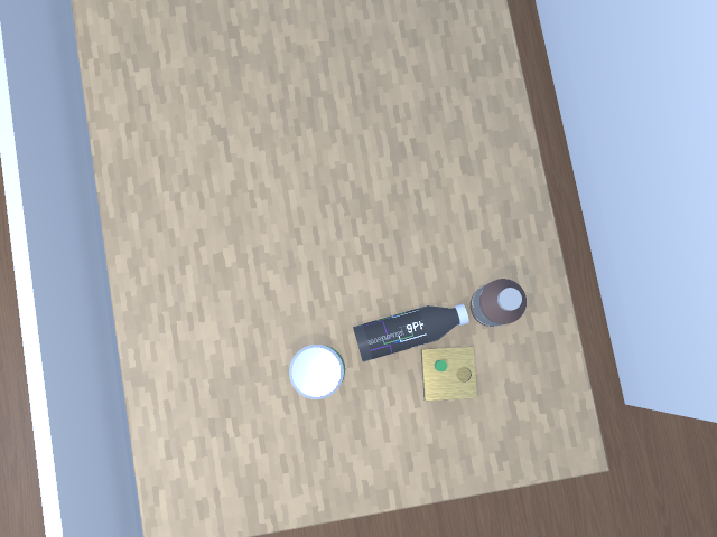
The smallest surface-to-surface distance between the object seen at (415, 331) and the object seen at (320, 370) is 0.027 m.
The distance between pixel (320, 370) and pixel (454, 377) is 0.212 m.
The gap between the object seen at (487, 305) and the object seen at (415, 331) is 0.013 m.
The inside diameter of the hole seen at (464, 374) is 0.022 m.
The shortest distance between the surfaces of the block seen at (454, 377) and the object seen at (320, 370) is 0.115 m.
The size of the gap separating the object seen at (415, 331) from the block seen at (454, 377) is 0.007 m.
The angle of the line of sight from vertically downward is 7 deg.
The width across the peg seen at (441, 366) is 0.016 m.
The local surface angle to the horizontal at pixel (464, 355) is 0 deg.
